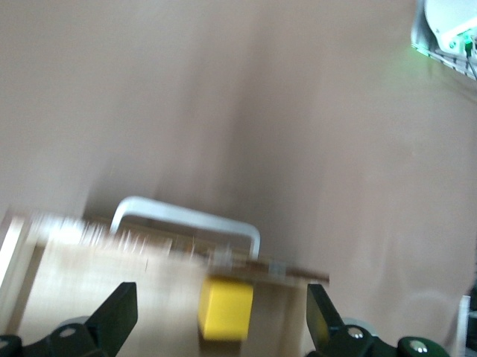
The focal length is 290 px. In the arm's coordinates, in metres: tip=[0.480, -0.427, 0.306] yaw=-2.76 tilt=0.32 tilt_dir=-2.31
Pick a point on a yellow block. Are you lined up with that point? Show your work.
Yellow block: pixel (224, 309)
Where the gripper would land: (190, 244)
Offset right in the picture ≈ 0.044 m
Offset up in the picture ≈ -0.088 m
Picture right, in the arm's axes = (cos(yaw), sin(yaw)) = (cos(-2.76), sin(-2.76)) = (-0.928, -0.372)
Picture up, in the arm's axes = (-sin(yaw), cos(yaw)) = (0.372, -0.928)
Move = offset right × picture right + offset up × picture up = 0.044 × (-0.928, -0.372) + (-0.088) × (0.372, -0.928) = (-0.074, 0.065) m
Goal = tip + move = (0.480, -0.427) + (-0.074, 0.065) = (0.406, -0.362) m
Length of the move = √((-0.074)² + 0.065²) = 0.098 m
Lined up (within 0.02 m)? 0.098 ≥ 0.02, so no
